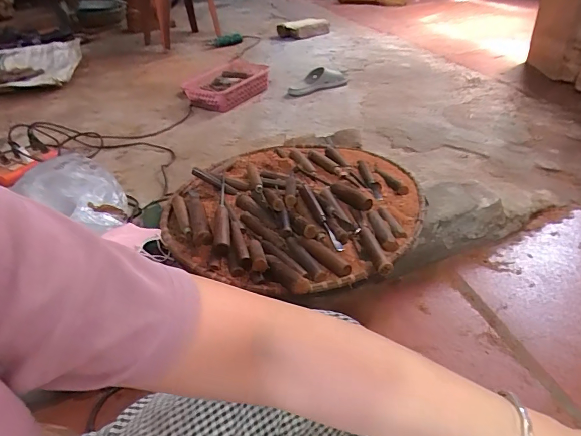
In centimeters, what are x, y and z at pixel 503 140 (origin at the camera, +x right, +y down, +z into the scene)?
(65.5, -23.8, 117.5)

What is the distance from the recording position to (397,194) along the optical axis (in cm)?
78.1

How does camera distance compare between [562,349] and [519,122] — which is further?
[519,122]

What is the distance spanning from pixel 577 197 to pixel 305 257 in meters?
0.72

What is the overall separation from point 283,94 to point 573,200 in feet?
3.34

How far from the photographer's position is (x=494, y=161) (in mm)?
1061

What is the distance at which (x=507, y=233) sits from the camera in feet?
2.69

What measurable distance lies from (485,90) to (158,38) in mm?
1745

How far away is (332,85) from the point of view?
61.38 inches

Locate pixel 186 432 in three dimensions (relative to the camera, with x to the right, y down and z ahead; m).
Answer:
(-0.105, 0.217, 0.388)

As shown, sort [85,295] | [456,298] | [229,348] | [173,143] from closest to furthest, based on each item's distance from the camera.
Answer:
[85,295]
[229,348]
[456,298]
[173,143]

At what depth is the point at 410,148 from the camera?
1136 millimetres

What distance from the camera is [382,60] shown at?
2.00m

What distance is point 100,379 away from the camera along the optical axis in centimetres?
21.8

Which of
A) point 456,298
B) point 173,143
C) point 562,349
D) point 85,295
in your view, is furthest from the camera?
point 173,143

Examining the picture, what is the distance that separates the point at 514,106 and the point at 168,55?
170.6cm

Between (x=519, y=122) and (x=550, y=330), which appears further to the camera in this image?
(x=519, y=122)

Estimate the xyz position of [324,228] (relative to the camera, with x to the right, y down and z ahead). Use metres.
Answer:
(0.061, 0.019, 0.690)

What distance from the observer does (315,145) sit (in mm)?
1023

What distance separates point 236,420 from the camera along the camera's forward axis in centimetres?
39.0

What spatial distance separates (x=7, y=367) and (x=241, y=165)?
75.4cm

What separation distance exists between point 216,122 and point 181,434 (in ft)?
3.72

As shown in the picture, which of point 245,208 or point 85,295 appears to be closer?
point 85,295
